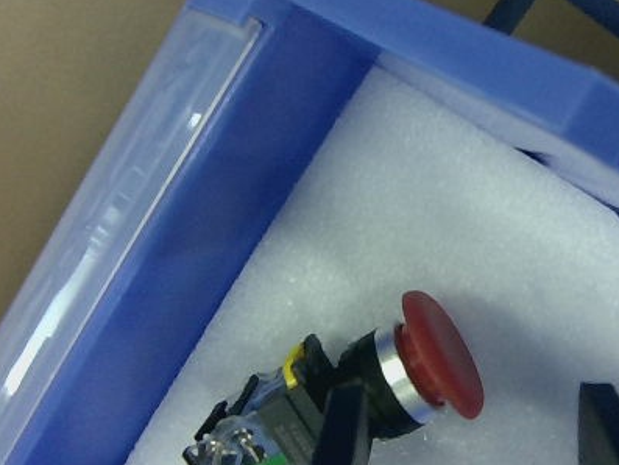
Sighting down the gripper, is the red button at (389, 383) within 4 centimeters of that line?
Yes
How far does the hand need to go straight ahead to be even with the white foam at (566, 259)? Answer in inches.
2.6 inches
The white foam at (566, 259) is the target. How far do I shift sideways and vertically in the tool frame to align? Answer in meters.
Right 0.034 meters, then up 0.022 meters
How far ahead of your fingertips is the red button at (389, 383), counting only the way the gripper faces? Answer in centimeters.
2.7 centimeters
